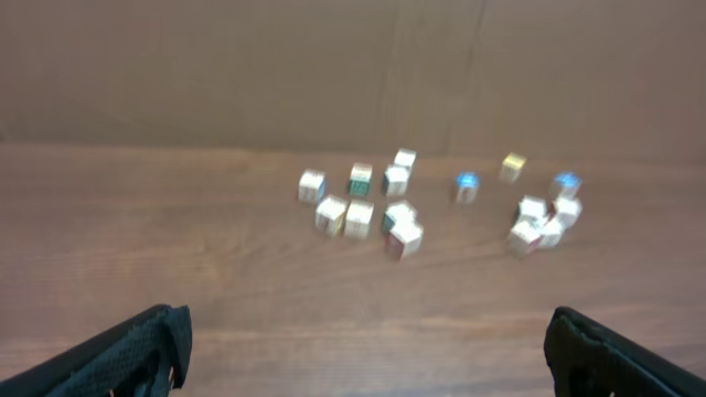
[request] Give the distance from the end effector fingertips to the white cube seen at (x=359, y=215).
(1) 102 cm (2) 61 cm (3) 170 cm (4) 37 cm
[reply] 4
